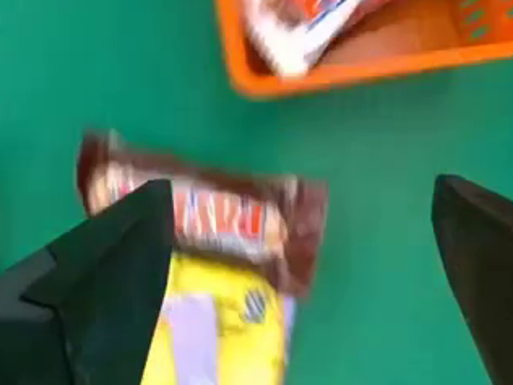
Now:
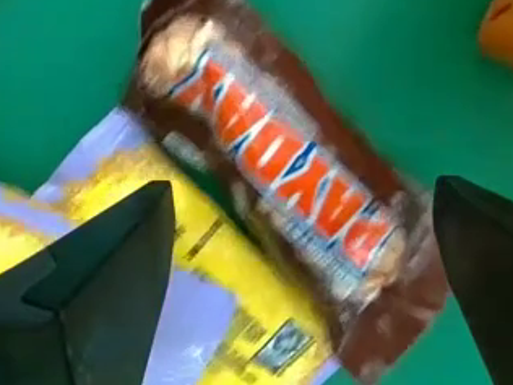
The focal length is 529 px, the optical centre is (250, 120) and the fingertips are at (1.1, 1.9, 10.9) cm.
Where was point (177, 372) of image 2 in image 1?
[200, 353]
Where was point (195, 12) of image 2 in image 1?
[101, 163]
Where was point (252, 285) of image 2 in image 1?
[215, 282]
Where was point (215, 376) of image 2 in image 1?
[225, 340]
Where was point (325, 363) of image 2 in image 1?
[283, 300]
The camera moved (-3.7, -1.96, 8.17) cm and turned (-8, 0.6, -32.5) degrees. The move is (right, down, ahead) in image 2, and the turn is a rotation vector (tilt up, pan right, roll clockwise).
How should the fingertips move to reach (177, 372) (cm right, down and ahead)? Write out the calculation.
Same point in image 1: (200, 353)
Lens distortion: small
With the camera's turn undone = (200, 353) rotated by (8, -0.6, 32.5) degrees = (104, 212)
Disparity in y = 212 - 372 = -160 px
Pixels from centre = 212 - 120 = 92 px
Depth = (focal length · move down - pixels from centre · move ahead) / disparity = (529 · (-1.96) - 92 · 8.17) / (-160) = (-1036.84 - 751.64) / (-160) = -1788.48 / (-160) = 11.2 cm
Right of the camera = (x - centre x) · depth / focal length = (177 - 250) · 11.2 / 529 = -1.5 cm
Down from the camera = (y - centre y) · depth / focal length = (372 - 120) · 11.2 / 529 = 5.3 cm
From the fingertips = (right, down, depth) - fingertips = (-1.5, 5.3, 11.2) - (1.1, 1.9, 10.9) = (-2.6, 3.4, 0.3) cm
Between the fingers? no
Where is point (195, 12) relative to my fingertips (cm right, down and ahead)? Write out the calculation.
Same point in image 1: (101, 163)
Lens distortion: small
With the camera's turn undone = (101, 163) rotated by (8, -0.6, 32.5) degrees = (115, 3)
Disparity in x = 115 - 195 = -80 px
Pixels from centre = 115 - 250 = -135 px
Depth = (focal length · move right - pixels from centre · move ahead) / disparity = (529 · (-3.7) - (-135) · 8.17) / (-80) = (-1957.3 - (-1102.95)) / (-80) = -854.35 / (-80) = 10.7 cm
Right of the camera = (x - centre x) · depth / focal length = (195 - 250) · 10.7 / 529 = -1.1 cm
Down from the camera = (y - centre y) · depth / focal length = (12 - 120) · 10.7 / 529 = -2.2 cm
From the fingertips = (right, down, depth) - fingertips = (-1.1, -2.2, 10.7) - (1.1, 1.9, 10.9) = (-2.2, -4.1, -0.2) cm
Between the fingers? no
